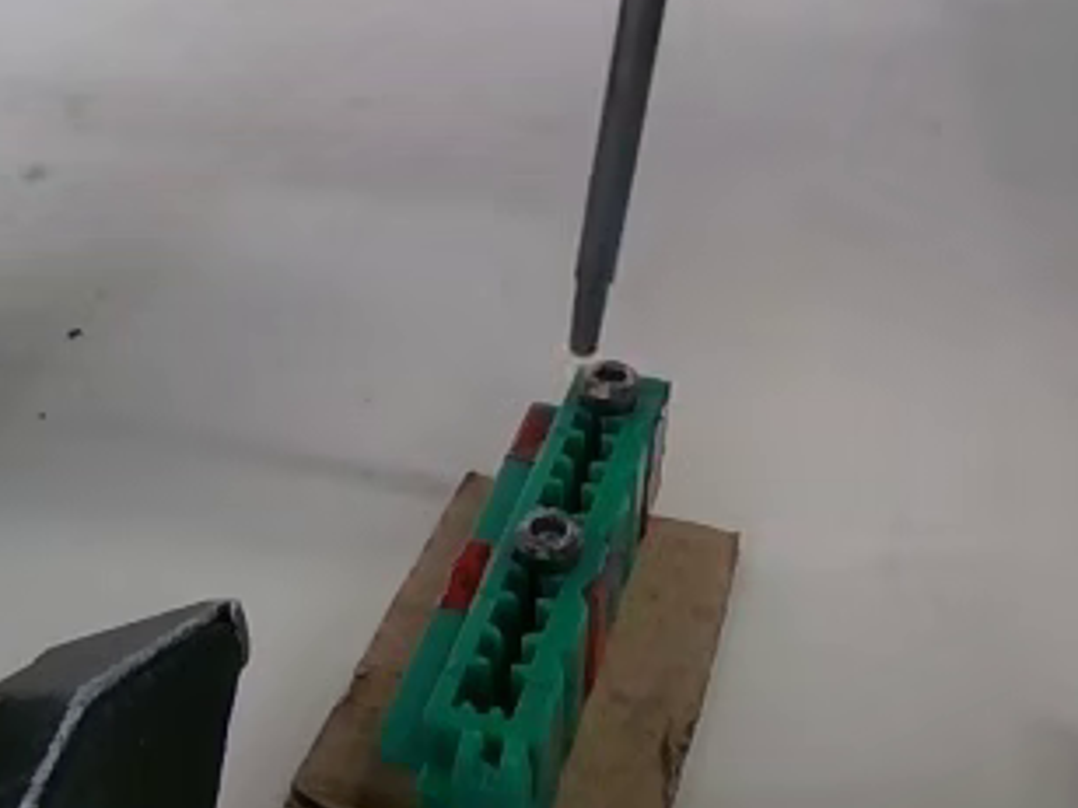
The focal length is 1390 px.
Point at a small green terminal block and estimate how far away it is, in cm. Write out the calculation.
Pixel: (484, 715)
Edge pixels: (441, 599), (601, 651)
Size in pixels = √((601 − 441)² + (651 − 599)²) = 168 px
True size ≈ 1.3 cm
Distance = focal length × true size / size in pixels = 1390 × 1.3 / 168 = 10.8 cm
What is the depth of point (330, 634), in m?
0.121
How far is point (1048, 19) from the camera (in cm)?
23.3
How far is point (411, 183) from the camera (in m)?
0.180
